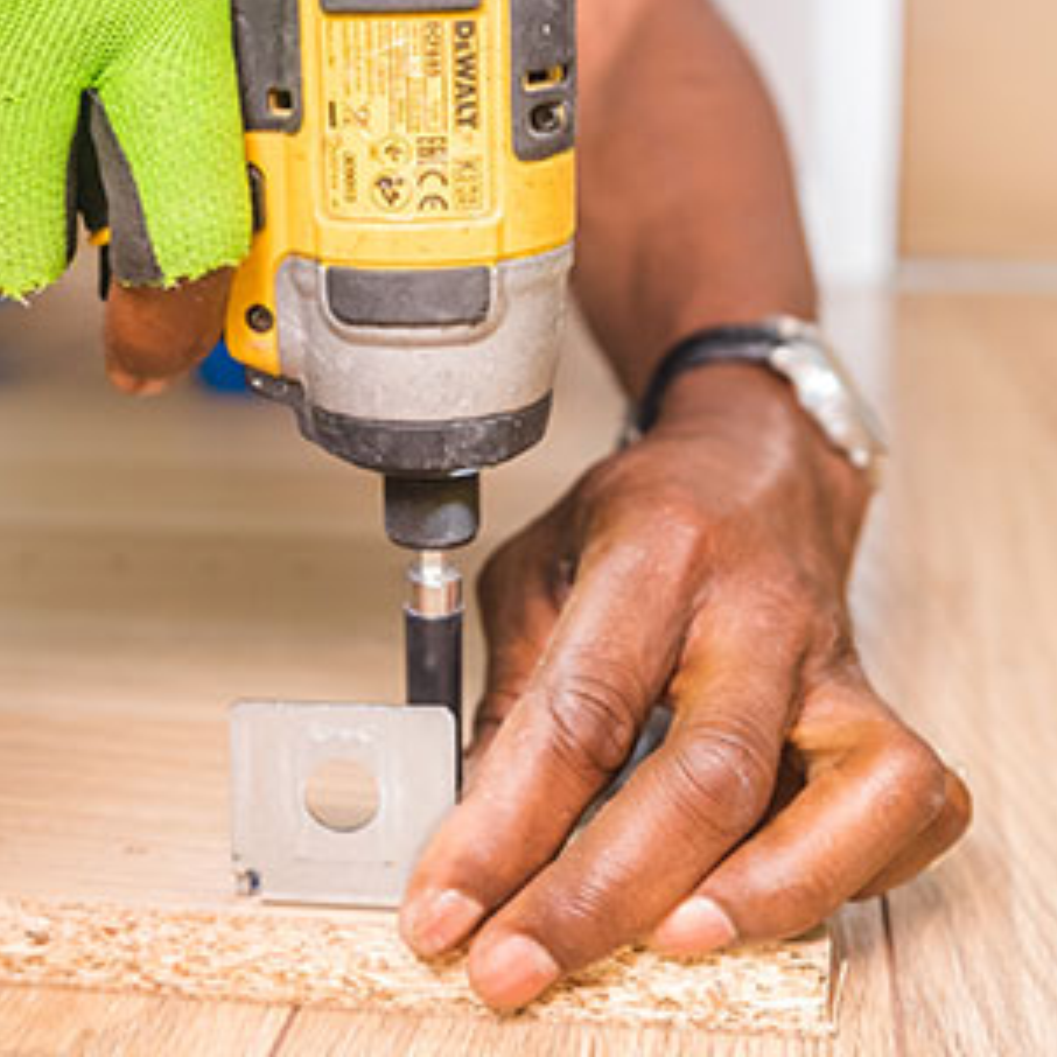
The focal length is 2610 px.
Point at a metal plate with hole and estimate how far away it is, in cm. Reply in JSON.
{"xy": [337, 799], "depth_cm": 50.6}
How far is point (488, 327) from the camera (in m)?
0.448
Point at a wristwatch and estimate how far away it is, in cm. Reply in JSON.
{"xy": [785, 362], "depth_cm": 59.6}
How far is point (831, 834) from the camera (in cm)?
45.6
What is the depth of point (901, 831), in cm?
46.1
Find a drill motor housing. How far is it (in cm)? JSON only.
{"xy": [404, 138], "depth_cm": 43.7}
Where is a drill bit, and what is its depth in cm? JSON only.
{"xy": [435, 635], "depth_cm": 48.8}
